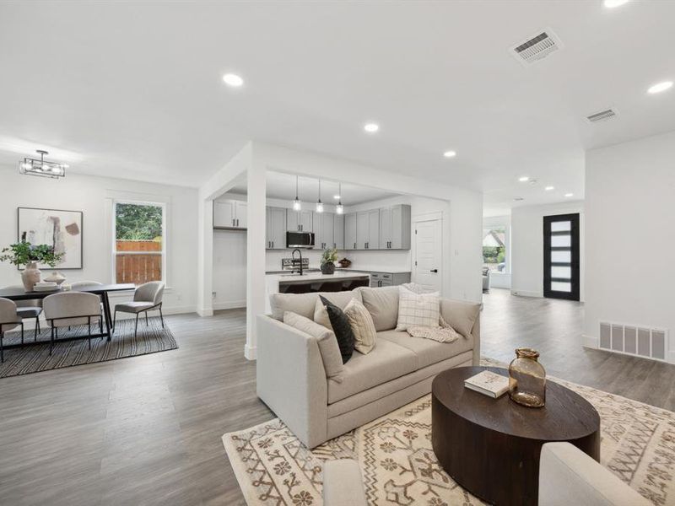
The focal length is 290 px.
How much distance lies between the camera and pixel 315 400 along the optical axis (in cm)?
193

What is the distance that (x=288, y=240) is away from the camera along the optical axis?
736cm

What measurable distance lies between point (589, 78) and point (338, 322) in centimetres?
291

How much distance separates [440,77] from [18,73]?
3.44 meters

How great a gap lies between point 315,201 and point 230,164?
11.4 feet

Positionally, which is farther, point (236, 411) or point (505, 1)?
point (236, 411)

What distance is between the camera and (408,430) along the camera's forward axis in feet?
6.92

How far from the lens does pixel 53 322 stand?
13.0 ft

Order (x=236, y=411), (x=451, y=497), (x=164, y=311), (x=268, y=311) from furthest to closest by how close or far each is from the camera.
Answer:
(x=164, y=311)
(x=268, y=311)
(x=236, y=411)
(x=451, y=497)

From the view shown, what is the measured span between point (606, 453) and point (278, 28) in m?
3.50

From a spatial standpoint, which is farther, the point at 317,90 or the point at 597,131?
the point at 597,131

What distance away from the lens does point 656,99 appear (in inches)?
104

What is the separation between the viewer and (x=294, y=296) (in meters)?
2.72

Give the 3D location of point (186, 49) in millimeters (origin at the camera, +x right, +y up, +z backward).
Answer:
(-1071, 1462, -2177)

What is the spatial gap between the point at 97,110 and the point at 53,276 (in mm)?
2841

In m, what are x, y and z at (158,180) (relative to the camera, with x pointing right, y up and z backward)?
(-3.51, 1.44, -6.01)

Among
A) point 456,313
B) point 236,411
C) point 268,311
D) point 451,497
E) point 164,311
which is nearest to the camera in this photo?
point 451,497

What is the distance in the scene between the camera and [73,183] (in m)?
5.60

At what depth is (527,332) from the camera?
4.71 meters

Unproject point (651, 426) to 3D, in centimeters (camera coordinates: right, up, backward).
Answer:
(234, -129, -206)

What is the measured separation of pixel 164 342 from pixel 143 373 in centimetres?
111

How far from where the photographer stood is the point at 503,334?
4609 millimetres
